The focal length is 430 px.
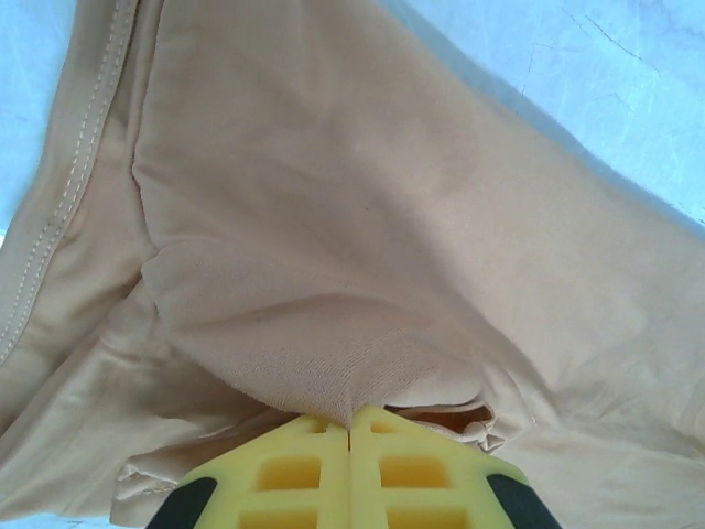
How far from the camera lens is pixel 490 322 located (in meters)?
0.188

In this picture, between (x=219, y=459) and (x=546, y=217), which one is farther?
(x=546, y=217)

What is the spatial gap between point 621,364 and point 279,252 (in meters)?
0.196

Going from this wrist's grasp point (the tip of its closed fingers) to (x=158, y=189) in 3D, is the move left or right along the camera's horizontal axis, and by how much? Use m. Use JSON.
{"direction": "left", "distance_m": 0.057}

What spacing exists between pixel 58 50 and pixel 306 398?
0.112 metres

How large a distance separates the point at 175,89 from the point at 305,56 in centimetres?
3.9

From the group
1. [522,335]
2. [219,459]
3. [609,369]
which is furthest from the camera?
[609,369]

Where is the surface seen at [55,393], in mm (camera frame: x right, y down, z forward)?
(-96, 42, 141)

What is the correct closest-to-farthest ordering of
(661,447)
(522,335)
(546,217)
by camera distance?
(546,217), (522,335), (661,447)

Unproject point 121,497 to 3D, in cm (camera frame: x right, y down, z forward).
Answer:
(-8.4, 8.6, 16.0)

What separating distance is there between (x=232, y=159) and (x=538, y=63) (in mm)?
111

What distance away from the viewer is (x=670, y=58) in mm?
164

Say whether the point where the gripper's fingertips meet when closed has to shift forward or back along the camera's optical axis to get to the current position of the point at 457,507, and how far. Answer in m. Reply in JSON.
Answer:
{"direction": "back", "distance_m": 0.035}

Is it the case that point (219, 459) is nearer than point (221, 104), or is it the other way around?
point (219, 459)

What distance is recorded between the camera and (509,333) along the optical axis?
19.4 cm

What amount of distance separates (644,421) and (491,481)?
10.08 inches

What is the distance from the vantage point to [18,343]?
0.466 feet

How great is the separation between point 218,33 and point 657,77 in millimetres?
162

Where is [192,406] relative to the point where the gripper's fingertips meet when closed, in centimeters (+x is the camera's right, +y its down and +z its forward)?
(-5.6, 1.5, 6.1)

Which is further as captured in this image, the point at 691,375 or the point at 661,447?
the point at 661,447

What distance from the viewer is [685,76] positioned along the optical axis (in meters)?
0.169

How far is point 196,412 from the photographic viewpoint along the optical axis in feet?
0.505

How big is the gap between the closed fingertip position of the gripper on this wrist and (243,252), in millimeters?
61

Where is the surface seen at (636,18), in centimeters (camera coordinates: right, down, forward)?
(10.4, -8.9, 15.3)

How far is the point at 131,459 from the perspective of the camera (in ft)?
0.508

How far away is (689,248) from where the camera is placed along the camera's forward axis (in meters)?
0.207

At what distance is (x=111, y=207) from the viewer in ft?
0.437
